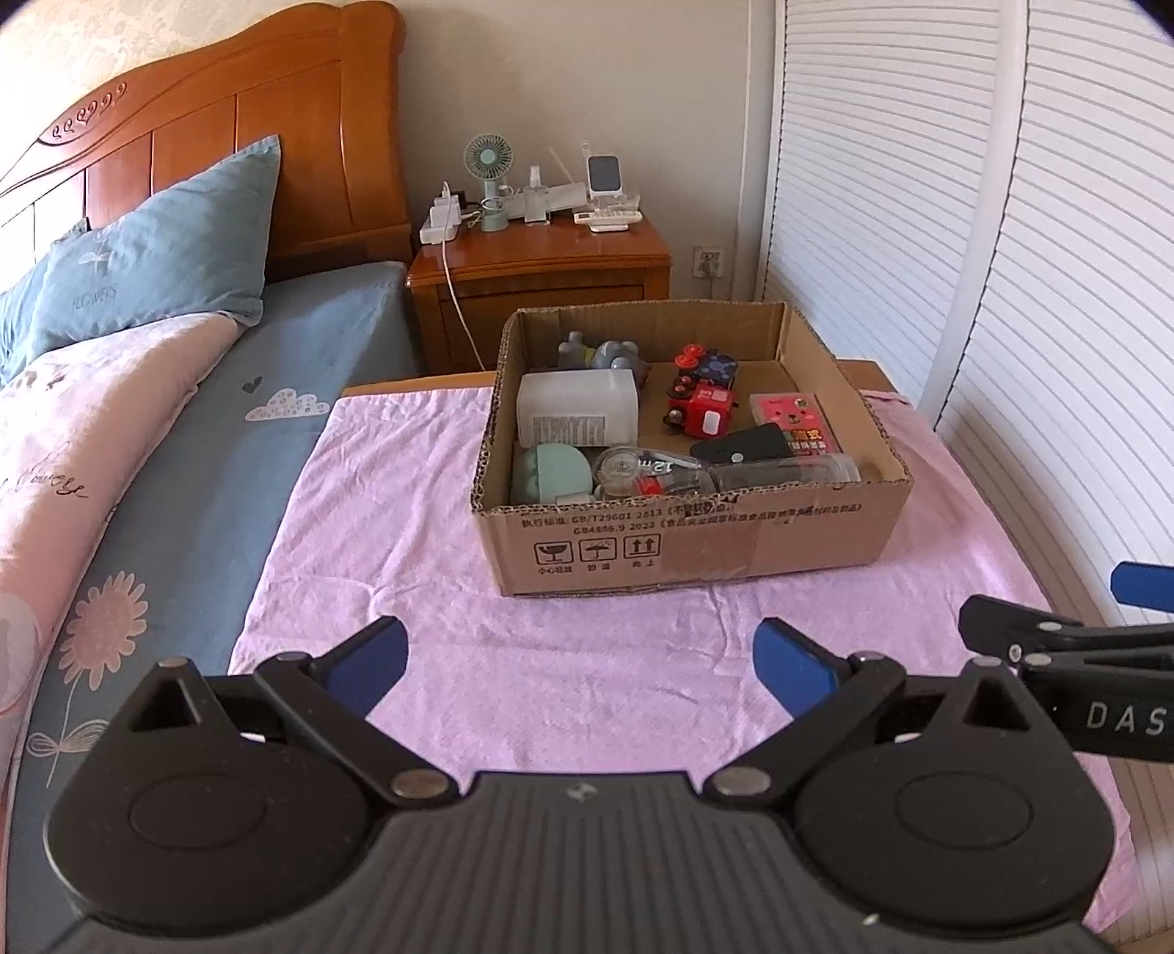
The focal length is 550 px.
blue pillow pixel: (155, 250)
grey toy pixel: (606, 360)
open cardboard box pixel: (698, 544)
